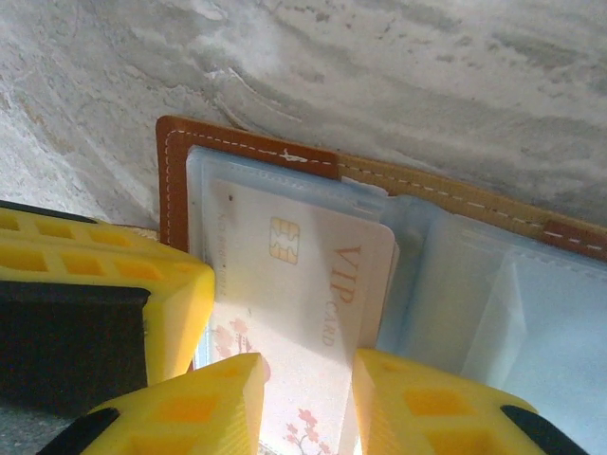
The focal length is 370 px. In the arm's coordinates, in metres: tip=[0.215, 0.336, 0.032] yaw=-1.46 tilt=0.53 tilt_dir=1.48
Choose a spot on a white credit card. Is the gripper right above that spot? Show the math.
White credit card: at (303, 275)
Going straight down, the gripper lands at: (321, 352)
Error right in the picture ≈ -0.005 m
Error up in the picture ≈ 0.022 m
Picture right, in the arm's axes = (cos(yaw), sin(yaw)) = (cos(-1.46), sin(-1.46)) = (0.111, -0.994)
Picture up, in the arm's axes = (-sin(yaw), cos(yaw)) = (0.994, 0.111)
Move = error right × picture right + error up × picture up = -0.005 × (0.111, -0.994) + 0.022 × (0.994, 0.111) = (0.021, 0.007) m
Target = tip + move = (0.215, 0.336) + (0.021, 0.007) = (0.236, 0.343) m
Length of the move = √(0.021² + 0.007²) = 0.022 m
Lined up (within 0.02 m)? 0.022 ≥ 0.02, so no
